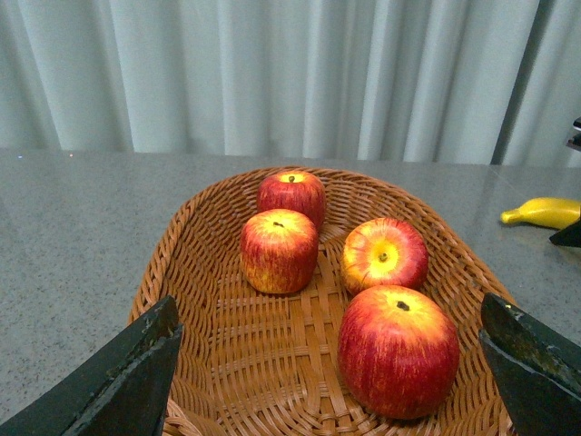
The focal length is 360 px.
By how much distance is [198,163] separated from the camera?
62.4 cm

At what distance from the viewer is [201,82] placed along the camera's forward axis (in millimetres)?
630

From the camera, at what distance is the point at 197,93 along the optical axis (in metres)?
0.644

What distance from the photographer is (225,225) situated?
376 mm

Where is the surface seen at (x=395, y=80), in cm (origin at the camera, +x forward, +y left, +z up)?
(60.6, -17.7, 24.0)

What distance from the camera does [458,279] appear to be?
0.273 metres

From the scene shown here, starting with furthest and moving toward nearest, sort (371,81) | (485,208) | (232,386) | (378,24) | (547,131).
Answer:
(547,131)
(371,81)
(378,24)
(485,208)
(232,386)

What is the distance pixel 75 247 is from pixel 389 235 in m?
0.330

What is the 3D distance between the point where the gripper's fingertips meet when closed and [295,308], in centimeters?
20.2

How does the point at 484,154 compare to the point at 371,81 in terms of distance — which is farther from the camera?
the point at 484,154

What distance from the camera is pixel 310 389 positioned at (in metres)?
0.230

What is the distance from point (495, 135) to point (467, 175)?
0.324 feet

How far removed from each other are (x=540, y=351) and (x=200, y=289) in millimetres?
254

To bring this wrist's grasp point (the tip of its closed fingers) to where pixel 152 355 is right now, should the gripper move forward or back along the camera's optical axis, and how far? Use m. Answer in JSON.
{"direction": "back", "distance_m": 0.021}

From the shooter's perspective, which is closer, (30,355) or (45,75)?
(30,355)

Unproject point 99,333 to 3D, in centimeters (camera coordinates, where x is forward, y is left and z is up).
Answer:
(28.4, 15.1, -8.7)

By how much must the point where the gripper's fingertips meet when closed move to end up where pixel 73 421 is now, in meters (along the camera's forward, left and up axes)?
(-0.043, 0.044, -0.011)

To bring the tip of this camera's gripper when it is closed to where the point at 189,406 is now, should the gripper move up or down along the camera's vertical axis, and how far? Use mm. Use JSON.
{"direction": "down", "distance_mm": 76}

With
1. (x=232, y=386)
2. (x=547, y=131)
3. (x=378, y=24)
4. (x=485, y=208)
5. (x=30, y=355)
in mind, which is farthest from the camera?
(x=547, y=131)

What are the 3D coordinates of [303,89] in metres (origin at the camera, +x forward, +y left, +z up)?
(0.620, -0.023, 0.229)

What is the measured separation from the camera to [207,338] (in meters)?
0.263

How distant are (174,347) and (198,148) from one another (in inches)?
25.36

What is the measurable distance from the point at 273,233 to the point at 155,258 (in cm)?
9.0

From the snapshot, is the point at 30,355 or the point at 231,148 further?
the point at 231,148

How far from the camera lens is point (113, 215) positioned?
454 millimetres

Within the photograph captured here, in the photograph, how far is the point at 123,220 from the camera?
0.443 m

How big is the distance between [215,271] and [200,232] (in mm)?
38
